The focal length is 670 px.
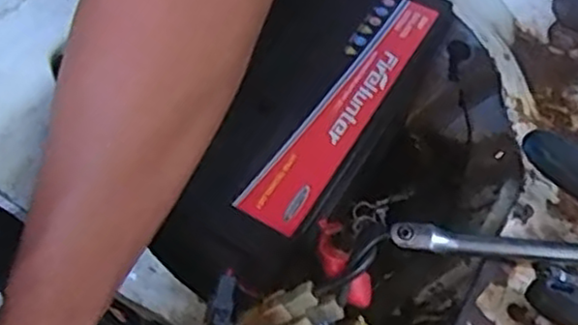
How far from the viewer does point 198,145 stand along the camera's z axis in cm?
33.9

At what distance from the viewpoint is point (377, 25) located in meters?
0.56

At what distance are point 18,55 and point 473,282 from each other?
35.3cm

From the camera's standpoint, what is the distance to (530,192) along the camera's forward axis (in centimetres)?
55.2

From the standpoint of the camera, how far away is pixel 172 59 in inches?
12.28

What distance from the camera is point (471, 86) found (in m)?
0.69

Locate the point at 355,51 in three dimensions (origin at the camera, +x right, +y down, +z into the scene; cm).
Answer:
(5.1, -8.8, 53.7)

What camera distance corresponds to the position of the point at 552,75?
639mm

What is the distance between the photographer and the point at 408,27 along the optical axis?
0.56 metres

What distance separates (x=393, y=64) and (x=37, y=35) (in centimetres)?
28.0

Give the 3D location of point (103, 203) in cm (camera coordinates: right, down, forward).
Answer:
(-8.8, 1.9, 31.2)

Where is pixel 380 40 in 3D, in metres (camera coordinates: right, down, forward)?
(0.072, -0.099, 0.546)

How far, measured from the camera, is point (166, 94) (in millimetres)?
315

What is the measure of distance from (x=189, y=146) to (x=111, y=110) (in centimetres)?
4.6

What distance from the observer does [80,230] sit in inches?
12.21

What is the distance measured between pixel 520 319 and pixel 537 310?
15 millimetres
